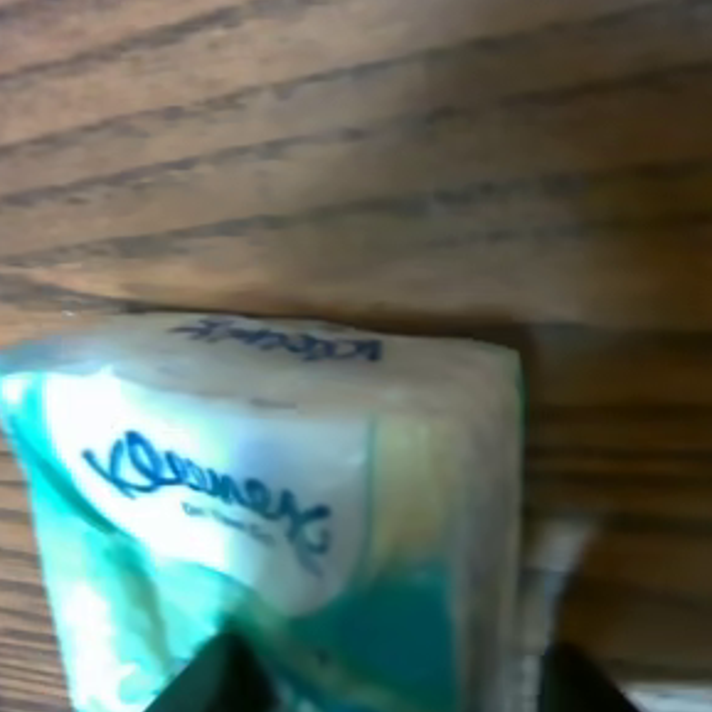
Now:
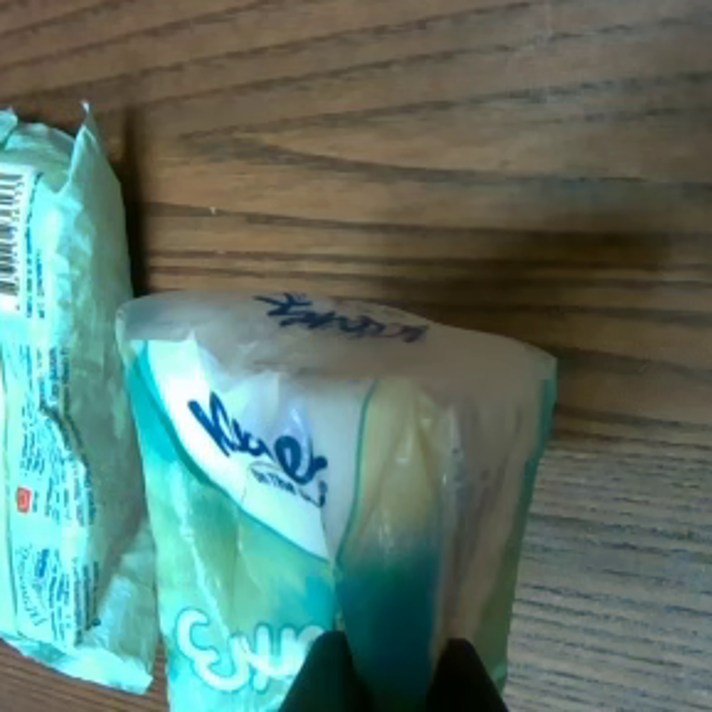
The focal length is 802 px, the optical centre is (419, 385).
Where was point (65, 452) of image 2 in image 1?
out of view
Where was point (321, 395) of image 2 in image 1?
moved
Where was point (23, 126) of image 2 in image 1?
out of view
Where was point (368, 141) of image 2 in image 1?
[177, 276]
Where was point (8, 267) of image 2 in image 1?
out of view
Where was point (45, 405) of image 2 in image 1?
out of view
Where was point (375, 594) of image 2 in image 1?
moved
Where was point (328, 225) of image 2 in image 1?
hidden
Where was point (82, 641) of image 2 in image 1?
out of view
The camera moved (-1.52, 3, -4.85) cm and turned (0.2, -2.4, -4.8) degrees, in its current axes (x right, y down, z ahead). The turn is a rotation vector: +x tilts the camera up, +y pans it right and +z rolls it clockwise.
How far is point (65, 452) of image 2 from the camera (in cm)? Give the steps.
Match in image 1: out of view, so can't triangulate
Depth ≈ 16.4 cm
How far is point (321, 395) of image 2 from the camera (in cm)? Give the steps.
Match in image 1: it moved, so can't triangulate
Depth ≈ 8.8 cm
